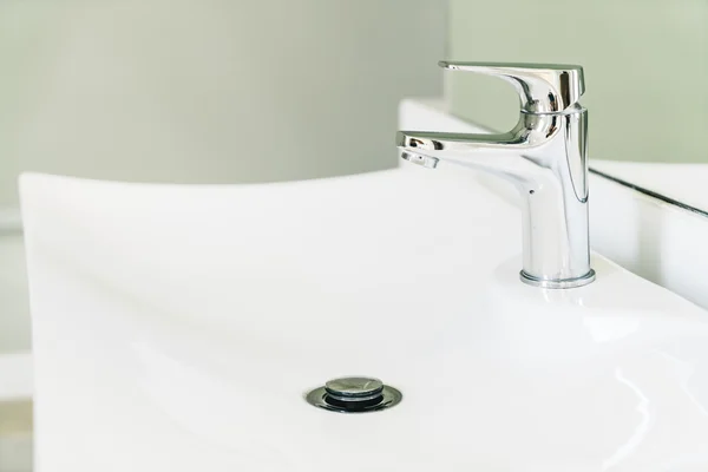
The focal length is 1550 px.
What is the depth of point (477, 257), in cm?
122.2
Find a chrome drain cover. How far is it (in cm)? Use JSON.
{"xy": [354, 395], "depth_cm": 102.9}
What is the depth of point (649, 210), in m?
1.120
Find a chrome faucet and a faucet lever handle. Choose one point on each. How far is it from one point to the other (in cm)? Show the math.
Chrome faucet: pixel (531, 165), depth ≈ 107.8 cm
Faucet lever handle: pixel (533, 83), depth ≈ 105.6 cm
Difference in the image plane ≈ 5.5 cm
Depth difference = 107.8 - 105.6 = 2.2 cm
Distance = sqrt(difference in the image plane^2 + depth difference^2) = sqrt(5.5^2 + 2.2^2) = 5.9 cm
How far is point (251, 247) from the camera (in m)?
1.283
